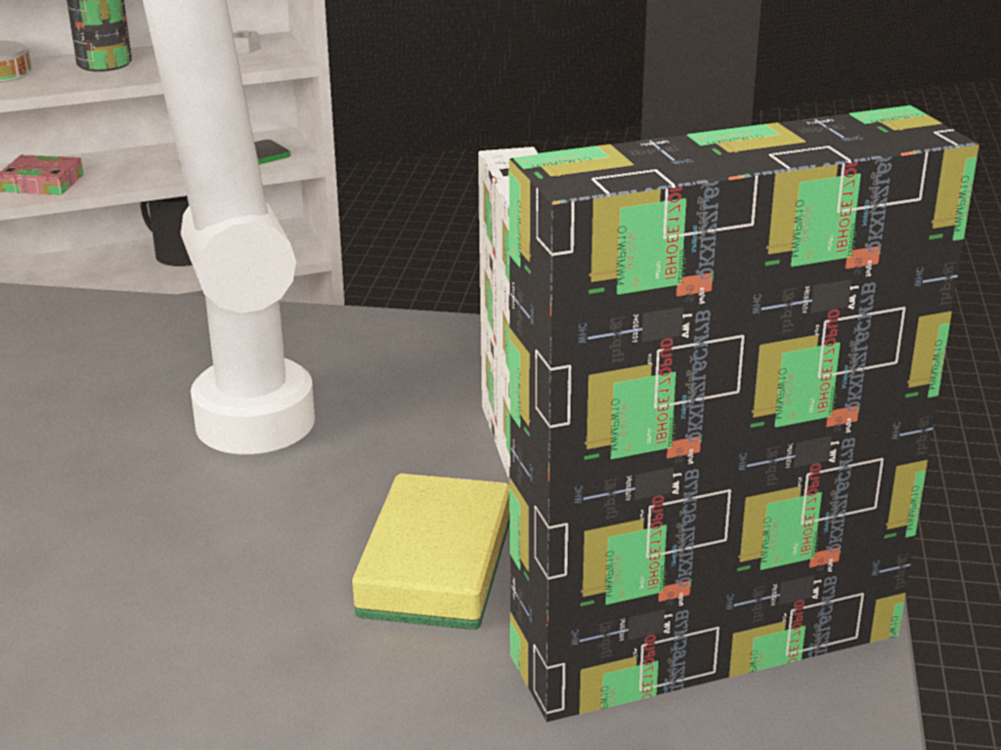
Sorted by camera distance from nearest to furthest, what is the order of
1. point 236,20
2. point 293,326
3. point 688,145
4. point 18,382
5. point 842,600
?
point 688,145 < point 842,600 < point 18,382 < point 293,326 < point 236,20

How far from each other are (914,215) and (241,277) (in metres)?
0.402

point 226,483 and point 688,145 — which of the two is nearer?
point 688,145

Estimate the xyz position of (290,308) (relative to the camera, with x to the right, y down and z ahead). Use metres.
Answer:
(-0.158, -0.050, 1.095)

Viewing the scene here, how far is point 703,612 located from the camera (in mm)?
703

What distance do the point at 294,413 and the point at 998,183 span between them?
2.594 m

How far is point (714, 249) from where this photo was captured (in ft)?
1.988

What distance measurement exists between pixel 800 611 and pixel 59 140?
1618 millimetres

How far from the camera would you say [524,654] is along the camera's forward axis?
721 millimetres

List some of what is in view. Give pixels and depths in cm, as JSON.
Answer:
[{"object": "sponge", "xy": [433, 552], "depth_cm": 78.2}]

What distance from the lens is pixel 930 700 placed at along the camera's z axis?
173.8cm

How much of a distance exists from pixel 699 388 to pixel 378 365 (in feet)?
1.363

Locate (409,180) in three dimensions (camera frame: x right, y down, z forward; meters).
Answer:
(-0.201, -0.428, 3.200)

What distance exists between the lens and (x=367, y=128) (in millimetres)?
3262

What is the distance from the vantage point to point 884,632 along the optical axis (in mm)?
753

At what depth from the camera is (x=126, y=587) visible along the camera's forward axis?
79.9 cm

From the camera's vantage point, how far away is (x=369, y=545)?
2.583ft

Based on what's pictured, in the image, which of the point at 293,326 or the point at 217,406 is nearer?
the point at 217,406
